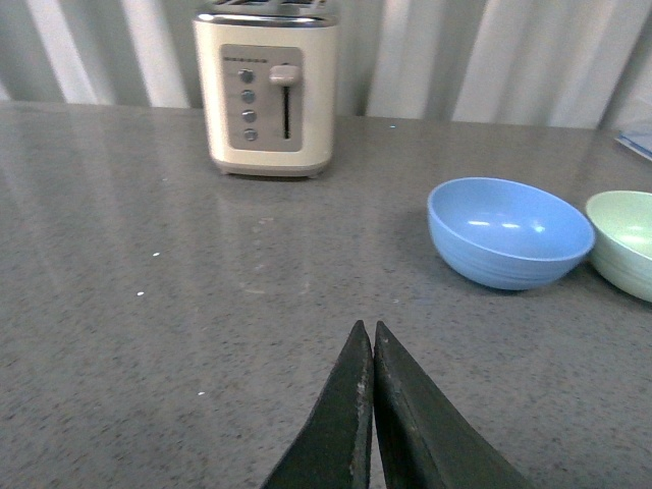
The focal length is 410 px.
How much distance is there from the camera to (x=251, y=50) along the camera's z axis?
1.340 feet

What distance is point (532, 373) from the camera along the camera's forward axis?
10.98 inches

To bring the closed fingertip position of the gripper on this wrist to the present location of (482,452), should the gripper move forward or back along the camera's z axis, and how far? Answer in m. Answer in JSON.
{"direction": "back", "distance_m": 0.041}

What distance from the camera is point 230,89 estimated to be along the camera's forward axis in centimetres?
42.9

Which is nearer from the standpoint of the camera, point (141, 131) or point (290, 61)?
point (290, 61)

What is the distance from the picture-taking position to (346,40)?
0.671 metres

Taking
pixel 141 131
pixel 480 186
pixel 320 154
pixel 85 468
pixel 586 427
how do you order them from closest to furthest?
1. pixel 85 468
2. pixel 586 427
3. pixel 480 186
4. pixel 320 154
5. pixel 141 131

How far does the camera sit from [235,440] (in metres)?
0.232

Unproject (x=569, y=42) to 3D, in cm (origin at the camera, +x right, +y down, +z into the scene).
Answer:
(40.3, -34.4, 66.5)

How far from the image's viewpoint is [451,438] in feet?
0.208

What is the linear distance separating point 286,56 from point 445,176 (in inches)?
10.05

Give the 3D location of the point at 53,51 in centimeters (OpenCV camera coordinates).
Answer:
(-46.3, -33.9, 68.5)

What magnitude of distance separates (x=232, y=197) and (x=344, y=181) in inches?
5.53

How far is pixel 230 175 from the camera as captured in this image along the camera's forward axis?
1.685 feet

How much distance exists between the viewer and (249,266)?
0.364 metres

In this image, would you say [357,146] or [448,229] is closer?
[448,229]

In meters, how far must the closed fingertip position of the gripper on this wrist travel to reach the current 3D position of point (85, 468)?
0.203

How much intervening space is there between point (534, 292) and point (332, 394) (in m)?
0.328

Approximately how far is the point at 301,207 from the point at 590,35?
571mm

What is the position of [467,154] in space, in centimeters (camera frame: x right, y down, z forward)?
(21.3, -14.5, 61.2)

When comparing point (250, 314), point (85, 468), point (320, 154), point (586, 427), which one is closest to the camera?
point (85, 468)

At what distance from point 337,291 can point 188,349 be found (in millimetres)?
125

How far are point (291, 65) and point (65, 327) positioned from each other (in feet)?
1.020

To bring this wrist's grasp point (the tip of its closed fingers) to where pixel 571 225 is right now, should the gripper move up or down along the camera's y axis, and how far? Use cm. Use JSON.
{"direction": "up", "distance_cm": 4.3}

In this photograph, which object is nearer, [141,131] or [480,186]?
[480,186]

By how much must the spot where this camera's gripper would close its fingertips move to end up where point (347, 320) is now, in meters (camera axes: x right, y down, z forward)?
(0.008, 0.032, 0.212)

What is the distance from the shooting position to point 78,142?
1.964 feet
